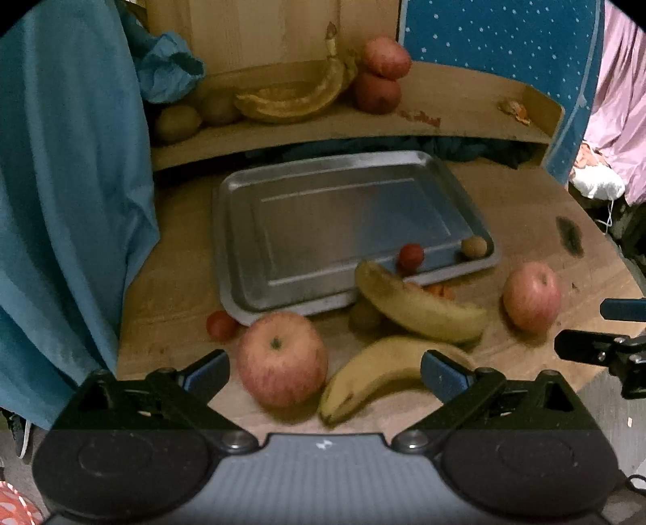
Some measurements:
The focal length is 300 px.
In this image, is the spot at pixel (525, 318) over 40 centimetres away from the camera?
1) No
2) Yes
1
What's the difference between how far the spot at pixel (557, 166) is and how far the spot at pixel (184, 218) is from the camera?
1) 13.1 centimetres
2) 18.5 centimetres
2
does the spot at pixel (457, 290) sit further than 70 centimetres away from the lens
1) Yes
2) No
2
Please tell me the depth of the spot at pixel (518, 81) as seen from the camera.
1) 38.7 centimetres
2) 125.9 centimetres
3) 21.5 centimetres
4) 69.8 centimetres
1
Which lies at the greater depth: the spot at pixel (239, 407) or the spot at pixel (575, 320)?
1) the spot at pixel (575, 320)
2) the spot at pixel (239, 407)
1
